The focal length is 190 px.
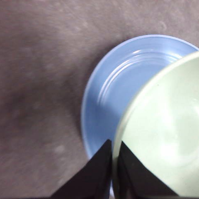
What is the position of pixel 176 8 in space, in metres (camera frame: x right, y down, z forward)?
(0.116, -0.138, 0.279)

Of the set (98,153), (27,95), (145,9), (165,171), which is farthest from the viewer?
(145,9)

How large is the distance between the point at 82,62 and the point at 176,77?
12.6cm

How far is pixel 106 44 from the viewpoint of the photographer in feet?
0.789

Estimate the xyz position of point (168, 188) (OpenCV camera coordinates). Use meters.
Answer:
(0.026, 0.033, 0.069)

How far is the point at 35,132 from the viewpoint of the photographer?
20.0 centimetres

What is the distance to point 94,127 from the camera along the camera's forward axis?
7.83 inches

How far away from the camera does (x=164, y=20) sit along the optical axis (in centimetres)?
26.8

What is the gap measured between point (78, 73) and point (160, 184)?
0.172 m

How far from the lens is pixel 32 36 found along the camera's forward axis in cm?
22.2

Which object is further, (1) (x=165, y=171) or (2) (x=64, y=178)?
(2) (x=64, y=178)

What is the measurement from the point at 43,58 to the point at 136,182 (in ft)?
0.601

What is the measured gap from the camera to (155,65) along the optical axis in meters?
0.242

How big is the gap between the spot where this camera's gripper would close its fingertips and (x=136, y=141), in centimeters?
2.8

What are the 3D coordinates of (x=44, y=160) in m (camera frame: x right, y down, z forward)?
(-0.055, 0.062, 0.196)

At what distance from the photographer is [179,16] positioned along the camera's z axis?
0.907 ft

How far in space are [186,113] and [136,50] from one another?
0.109 meters

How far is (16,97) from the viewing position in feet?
0.669

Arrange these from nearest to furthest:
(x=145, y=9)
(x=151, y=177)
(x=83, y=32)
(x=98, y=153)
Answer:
(x=151, y=177) < (x=98, y=153) < (x=83, y=32) < (x=145, y=9)

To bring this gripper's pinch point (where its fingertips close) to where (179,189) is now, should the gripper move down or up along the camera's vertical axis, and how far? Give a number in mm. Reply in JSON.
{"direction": "down", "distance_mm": 42}

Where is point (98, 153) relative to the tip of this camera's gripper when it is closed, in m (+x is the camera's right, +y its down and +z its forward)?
(-0.012, -0.001, -0.021)

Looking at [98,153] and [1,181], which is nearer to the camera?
[98,153]

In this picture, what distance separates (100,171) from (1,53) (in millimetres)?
184

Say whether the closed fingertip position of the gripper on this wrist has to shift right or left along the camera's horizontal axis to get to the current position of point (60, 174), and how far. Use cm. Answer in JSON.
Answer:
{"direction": "left", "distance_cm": 5.1}

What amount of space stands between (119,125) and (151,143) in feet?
0.215

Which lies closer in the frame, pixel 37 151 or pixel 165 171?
pixel 165 171

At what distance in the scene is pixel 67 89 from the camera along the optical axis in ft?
0.713
